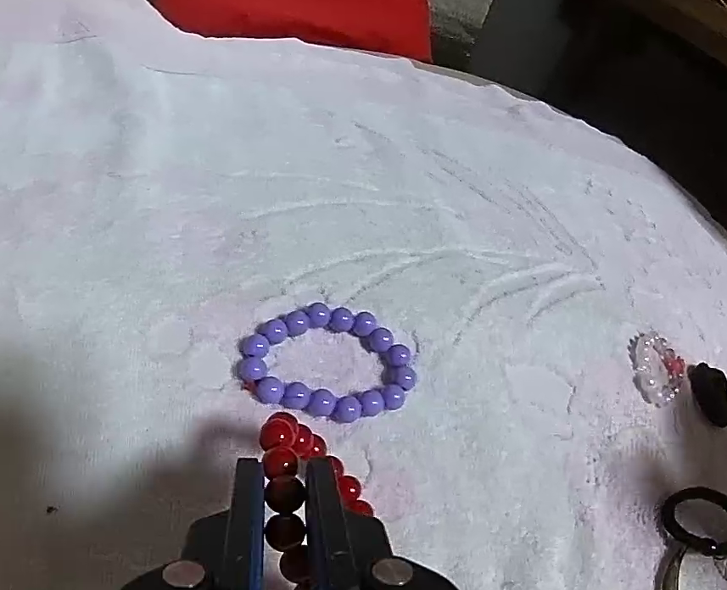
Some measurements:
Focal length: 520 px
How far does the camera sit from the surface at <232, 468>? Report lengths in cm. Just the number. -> 15.5
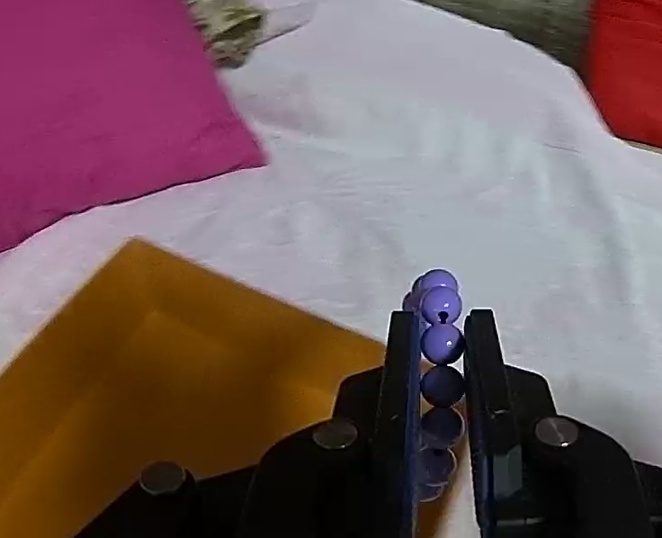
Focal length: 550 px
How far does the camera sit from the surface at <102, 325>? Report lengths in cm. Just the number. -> 28.3
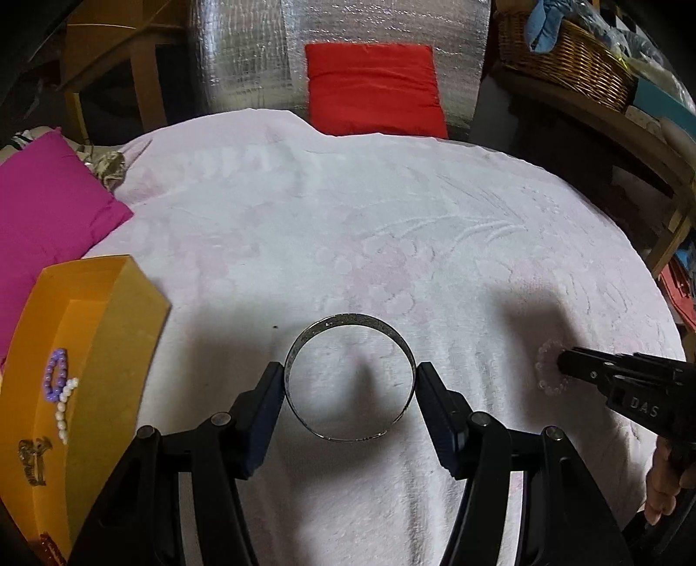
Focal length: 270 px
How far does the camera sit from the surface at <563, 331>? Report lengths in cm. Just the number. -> 17.9
